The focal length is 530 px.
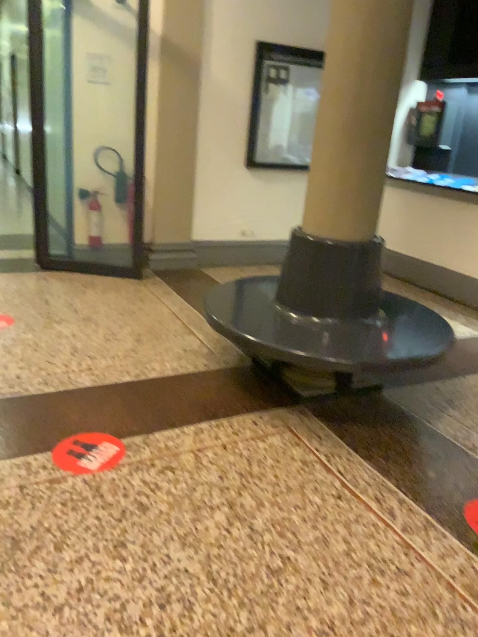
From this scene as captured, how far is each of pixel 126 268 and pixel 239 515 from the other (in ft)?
10.4

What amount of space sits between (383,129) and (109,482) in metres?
2.00

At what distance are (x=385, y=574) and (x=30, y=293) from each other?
3309 millimetres

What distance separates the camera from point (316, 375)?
294cm

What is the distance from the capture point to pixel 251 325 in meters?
2.64

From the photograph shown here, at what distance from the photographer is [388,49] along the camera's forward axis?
2.40m

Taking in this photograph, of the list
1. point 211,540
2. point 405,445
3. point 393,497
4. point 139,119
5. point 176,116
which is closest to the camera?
point 211,540

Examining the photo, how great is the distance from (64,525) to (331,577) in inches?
36.3

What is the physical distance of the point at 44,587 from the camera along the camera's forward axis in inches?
63.1

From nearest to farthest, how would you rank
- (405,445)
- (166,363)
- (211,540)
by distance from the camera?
(211,540) → (405,445) → (166,363)

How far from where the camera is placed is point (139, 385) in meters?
2.86

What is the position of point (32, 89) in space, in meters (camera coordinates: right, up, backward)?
(-1.65, 1.78, -4.27)

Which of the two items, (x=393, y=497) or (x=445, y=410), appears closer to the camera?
(x=393, y=497)

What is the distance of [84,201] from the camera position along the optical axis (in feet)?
15.5

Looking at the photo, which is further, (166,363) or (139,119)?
(139,119)

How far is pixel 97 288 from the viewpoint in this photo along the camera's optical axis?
14.4 feet

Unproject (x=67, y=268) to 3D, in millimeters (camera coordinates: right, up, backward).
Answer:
(-1536, 385, -4777)

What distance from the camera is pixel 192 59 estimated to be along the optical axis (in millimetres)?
4859

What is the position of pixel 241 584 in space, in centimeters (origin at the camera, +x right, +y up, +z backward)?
(1, -86, -167)

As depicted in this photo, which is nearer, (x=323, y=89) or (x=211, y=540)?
(x=211, y=540)

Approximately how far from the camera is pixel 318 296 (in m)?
2.73

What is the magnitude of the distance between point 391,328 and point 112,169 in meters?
3.07

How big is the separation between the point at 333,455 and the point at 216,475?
56 cm
